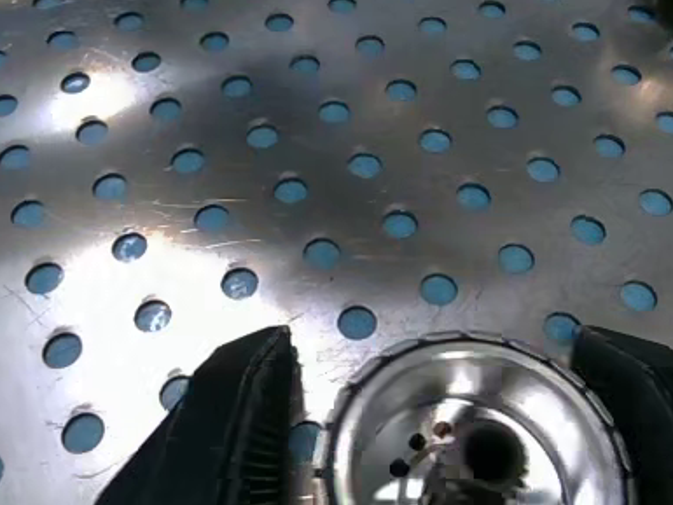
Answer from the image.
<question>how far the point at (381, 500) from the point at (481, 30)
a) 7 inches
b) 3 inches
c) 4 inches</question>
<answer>c</answer>
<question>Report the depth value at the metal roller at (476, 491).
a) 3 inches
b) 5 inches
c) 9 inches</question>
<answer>a</answer>
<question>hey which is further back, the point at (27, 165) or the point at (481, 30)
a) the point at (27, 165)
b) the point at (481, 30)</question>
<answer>b</answer>
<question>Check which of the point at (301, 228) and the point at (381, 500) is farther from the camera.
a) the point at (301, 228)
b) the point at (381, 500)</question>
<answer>a</answer>
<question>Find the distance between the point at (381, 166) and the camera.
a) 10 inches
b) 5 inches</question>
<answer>b</answer>
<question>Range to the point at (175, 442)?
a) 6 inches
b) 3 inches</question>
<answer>b</answer>
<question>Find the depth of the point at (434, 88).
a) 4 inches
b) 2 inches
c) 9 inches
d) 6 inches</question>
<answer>d</answer>
